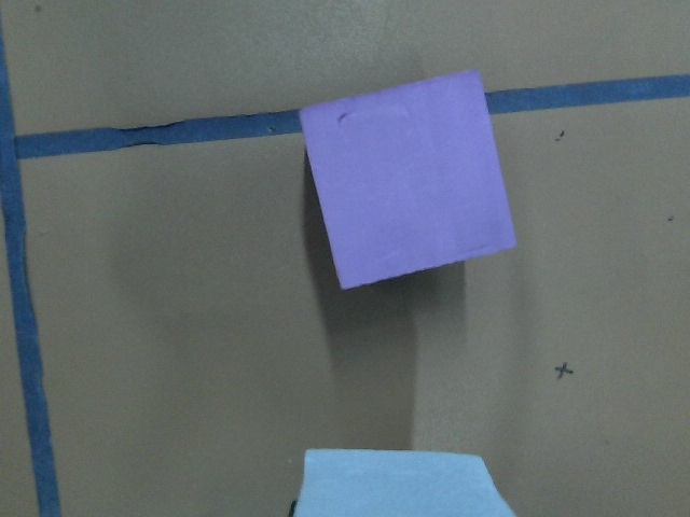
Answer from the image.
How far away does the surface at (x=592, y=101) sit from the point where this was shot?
0.225 m
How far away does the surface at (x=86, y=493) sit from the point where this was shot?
0.219 m
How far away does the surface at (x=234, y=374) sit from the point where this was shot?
0.221 m
